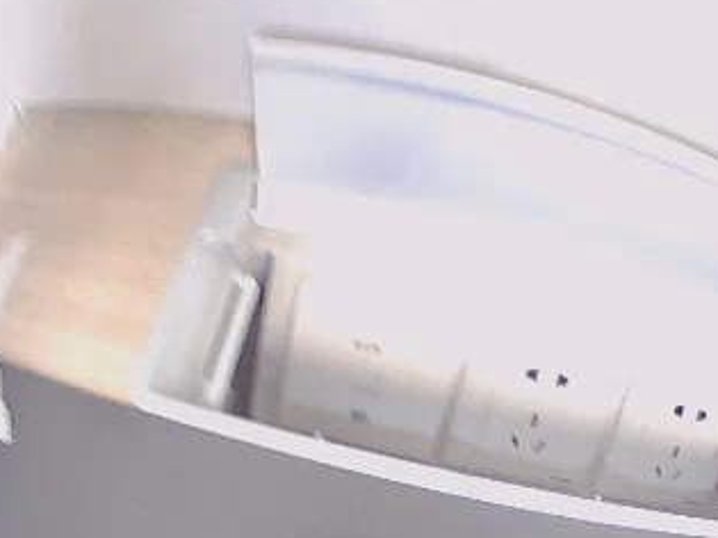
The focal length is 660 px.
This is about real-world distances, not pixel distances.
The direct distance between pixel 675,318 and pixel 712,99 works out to 4.7 inches.
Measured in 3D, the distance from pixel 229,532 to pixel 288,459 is 1.3 inches.
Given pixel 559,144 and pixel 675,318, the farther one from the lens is pixel 675,318.
